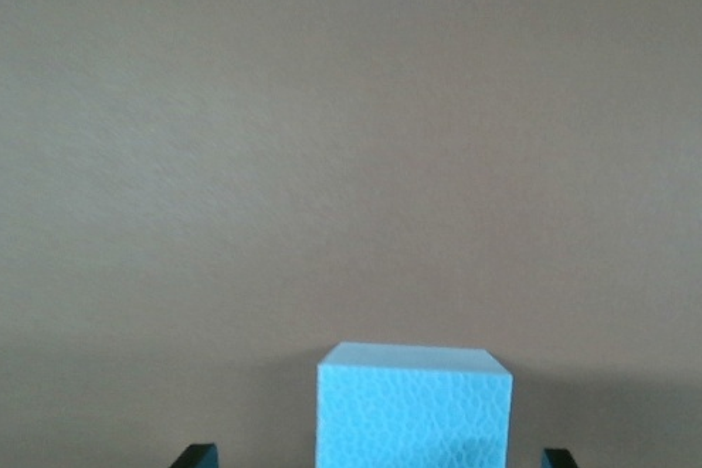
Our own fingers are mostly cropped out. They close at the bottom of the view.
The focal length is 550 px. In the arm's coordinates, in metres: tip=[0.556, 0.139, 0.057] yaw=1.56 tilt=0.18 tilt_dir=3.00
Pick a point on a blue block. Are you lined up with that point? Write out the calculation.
Blue block: at (411, 429)
Going straight down, the gripper lands at: (384, 459)
Error right in the image ~ 0.008 m
Error up in the image ~ 0.008 m
Image right, in the arm's axes = (cos(yaw), sin(yaw)) = (cos(1.56), sin(1.56)) = (0.011, 1.000)
Image up, in the arm's axes = (-sin(yaw), cos(yaw)) = (-1.000, 0.011)
Move = error right * image right + error up * image up = 0.008 * (0.011, 1.000) + 0.008 * (-1.000, 0.011) = (-0.008, 0.008) m
Goal = tip + move = (0.556, 0.139) + (-0.008, 0.008) = (0.548, 0.147) m
Length of the move = sqrt((-0.008)**2 + 0.008**2) = 0.011 m
Lined up (within 0.02 m)? 0.011 < 0.02, so yes
